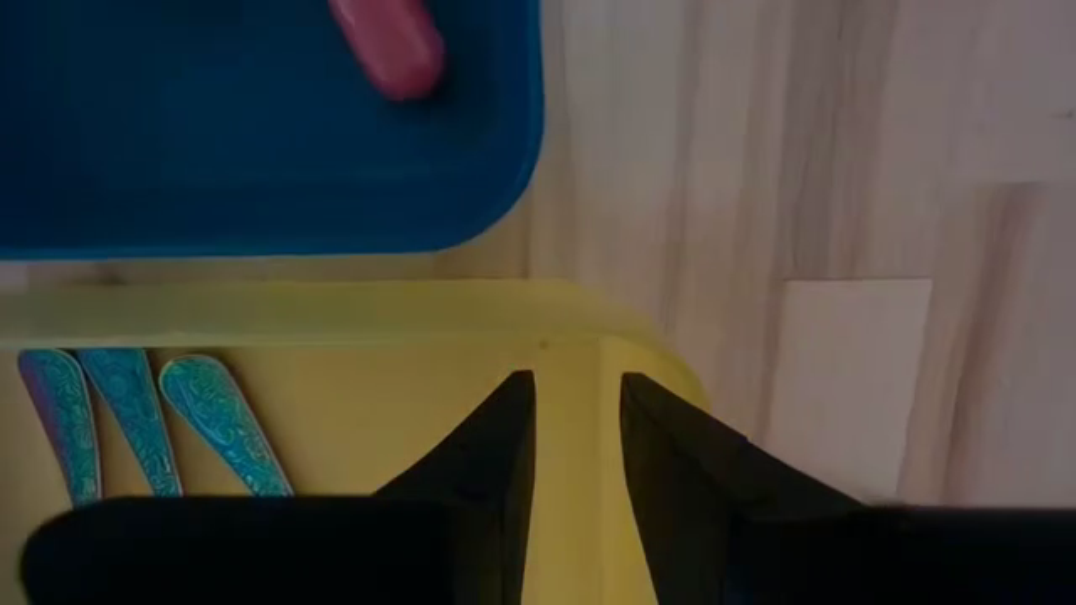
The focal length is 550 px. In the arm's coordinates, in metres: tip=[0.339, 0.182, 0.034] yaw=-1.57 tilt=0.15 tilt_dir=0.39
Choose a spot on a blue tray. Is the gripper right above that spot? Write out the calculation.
Blue tray: pixel (204, 136)
Spot straight below the gripper: (587, 344)
Error right in the picture ≈ -0.097 m
Error up in the picture ≈ 0.055 m
Picture right, in the arm's axes = (cos(yaw), sin(yaw)) = (cos(-1.57), sin(-1.57)) = (0.001, -1.000)
Picture up, in the arm's axes = (-sin(yaw), cos(yaw)) = (1.000, 0.001)
Move = error right × picture right + error up × picture up = -0.097 × (0.001, -1.000) + 0.055 × (1.000, 0.001) = (0.055, 0.097) m
New position = tip + move = (0.339, 0.182) + (0.055, 0.097) = (0.394, 0.279) m
Length of the move = √(0.055² + 0.097²) = 0.112 m
Lined up (within 0.02 m)? 0.112 ≥ 0.02, so no
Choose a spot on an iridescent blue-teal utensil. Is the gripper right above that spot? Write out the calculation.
Iridescent blue-teal utensil: pixel (118, 367)
Spot straight below the gripper: (587, 344)
Error right in the picture ≈ -0.130 m
Error up in the picture ≈ -0.006 m
Picture right, in the arm's axes = (cos(yaw), sin(yaw)) = (cos(-1.57), sin(-1.57)) = (0.001, -1.000)
Picture up, in the arm's axes = (-sin(yaw), cos(yaw)) = (1.000, 0.001)
Move = error right × picture right + error up × picture up = -0.130 × (0.001, -1.000) + (-0.006) × (1.000, 0.001) = (-0.006, 0.130) m
New position = tip + move = (0.339, 0.182) + (-0.006, 0.130) = (0.333, 0.312) m
Length of the move = √((-0.006)² + 0.130²) = 0.130 m
Lined up (within 0.02 m)? 0.130 ≥ 0.02, so no
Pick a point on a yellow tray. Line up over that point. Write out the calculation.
Yellow tray: pixel (367, 362)
Spot straight below the gripper: (587, 344)
Error right in the picture ≈ -0.062 m
Error up in the picture ≈ -0.005 m
Picture right, in the arm's axes = (cos(yaw), sin(yaw)) = (cos(-1.57), sin(-1.57)) = (0.001, -1.000)
Picture up, in the arm's axes = (-sin(yaw), cos(yaw)) = (1.000, 0.001)
Move = error right × picture right + error up × picture up = -0.062 × (0.001, -1.000) + (-0.005) × (1.000, 0.001) = (-0.005, 0.062) m
New position = tip + move = (0.339, 0.182) + (-0.005, 0.062) = (0.334, 0.244) m
Length of the move = √((-0.005)² + 0.062²) = 0.062 m
Already lined up (within 0.02 m)? 0.062 ≥ 0.02, so no
